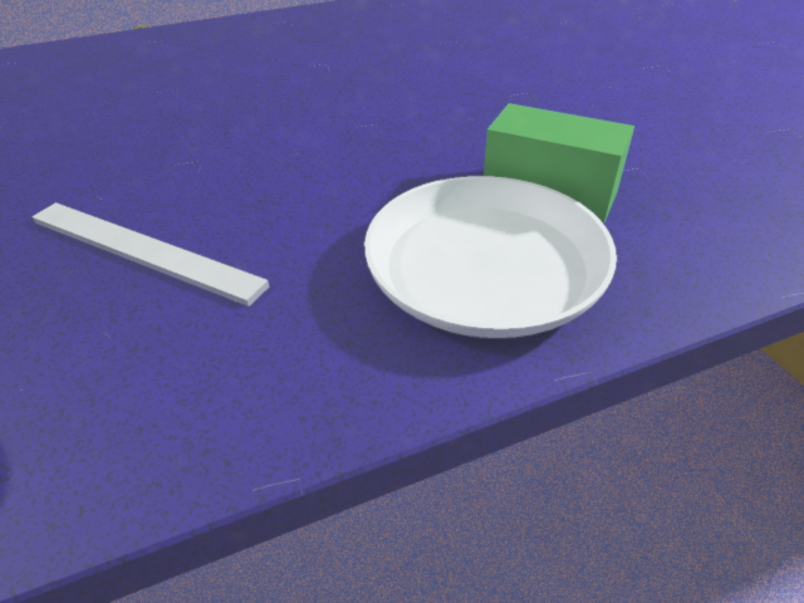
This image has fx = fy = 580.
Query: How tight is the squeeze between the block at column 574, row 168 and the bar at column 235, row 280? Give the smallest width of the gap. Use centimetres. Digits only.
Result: 16.7
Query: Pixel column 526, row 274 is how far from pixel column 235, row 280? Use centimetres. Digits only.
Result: 17.3
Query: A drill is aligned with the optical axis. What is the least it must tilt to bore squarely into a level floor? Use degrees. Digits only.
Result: 47
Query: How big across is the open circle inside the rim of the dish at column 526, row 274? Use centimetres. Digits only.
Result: 13.9
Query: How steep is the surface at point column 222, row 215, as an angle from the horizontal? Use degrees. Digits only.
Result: 0
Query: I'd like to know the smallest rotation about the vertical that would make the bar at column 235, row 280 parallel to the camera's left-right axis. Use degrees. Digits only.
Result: 28
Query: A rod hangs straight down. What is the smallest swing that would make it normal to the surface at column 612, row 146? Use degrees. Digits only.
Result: 0
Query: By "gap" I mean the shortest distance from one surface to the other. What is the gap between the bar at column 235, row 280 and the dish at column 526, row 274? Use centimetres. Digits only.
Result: 6.1
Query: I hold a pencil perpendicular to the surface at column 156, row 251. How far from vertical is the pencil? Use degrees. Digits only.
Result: 0
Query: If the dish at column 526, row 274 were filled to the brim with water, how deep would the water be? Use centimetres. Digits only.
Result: 1.7
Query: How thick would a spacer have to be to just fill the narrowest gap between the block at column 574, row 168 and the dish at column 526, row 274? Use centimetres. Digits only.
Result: 0.5
